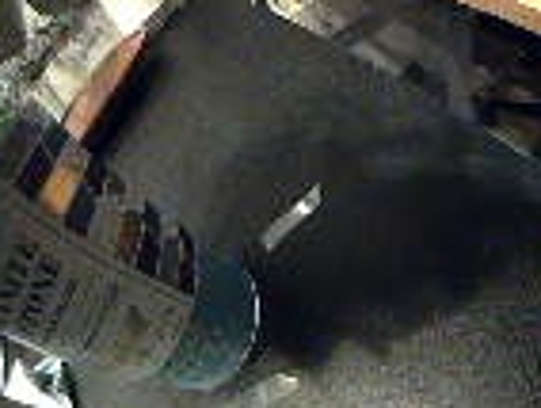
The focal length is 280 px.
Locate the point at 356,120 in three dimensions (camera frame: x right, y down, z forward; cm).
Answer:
(4.8, -5.0, 16.2)

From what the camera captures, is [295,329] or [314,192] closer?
[295,329]

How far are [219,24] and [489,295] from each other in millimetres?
421

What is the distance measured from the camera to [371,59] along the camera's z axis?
872mm

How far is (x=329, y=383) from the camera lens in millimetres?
114

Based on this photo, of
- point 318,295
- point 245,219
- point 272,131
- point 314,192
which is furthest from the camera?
point 272,131

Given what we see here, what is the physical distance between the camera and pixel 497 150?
0.106 meters

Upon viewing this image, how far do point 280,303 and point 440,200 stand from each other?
9.4 centimetres

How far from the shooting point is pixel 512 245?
0.088 metres

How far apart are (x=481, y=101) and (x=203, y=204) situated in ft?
3.445

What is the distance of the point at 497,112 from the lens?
79.5 centimetres

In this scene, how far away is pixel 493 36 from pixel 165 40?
2.666 ft

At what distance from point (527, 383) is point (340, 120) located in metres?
0.168

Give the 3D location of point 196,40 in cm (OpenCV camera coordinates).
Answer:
(-11.7, -21.6, 37.9)

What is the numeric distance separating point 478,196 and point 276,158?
123 millimetres

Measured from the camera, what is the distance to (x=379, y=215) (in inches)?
5.13

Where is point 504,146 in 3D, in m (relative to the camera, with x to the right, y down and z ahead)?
(0.109, -0.029, 0.104)

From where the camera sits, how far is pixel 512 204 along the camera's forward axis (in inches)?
3.66

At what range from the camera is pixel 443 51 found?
1.257 feet

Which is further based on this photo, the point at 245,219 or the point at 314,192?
the point at 245,219

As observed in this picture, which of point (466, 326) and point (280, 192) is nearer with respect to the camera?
point (466, 326)

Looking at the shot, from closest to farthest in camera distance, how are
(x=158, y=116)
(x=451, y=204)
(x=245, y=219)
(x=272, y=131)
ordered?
(x=451, y=204) < (x=245, y=219) < (x=272, y=131) < (x=158, y=116)

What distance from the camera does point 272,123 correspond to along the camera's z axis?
203mm
